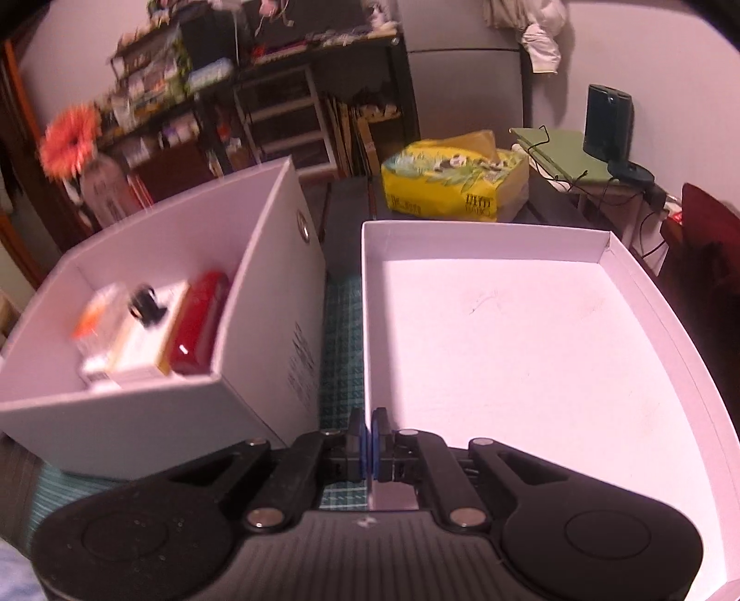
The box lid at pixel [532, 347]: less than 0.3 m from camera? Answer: yes
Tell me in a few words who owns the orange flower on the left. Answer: Can't tell from the photo
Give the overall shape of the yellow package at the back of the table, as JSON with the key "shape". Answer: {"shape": "rectangular block"}
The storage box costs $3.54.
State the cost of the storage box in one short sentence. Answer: The storage box costs $3.54.
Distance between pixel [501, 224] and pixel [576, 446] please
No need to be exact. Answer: approximately 0.17 m
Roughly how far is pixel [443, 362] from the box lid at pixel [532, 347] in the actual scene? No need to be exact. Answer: approximately 0.06 m
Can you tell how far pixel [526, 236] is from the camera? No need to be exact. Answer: approximately 0.24 m
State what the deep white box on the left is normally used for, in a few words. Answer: Holding or storing items
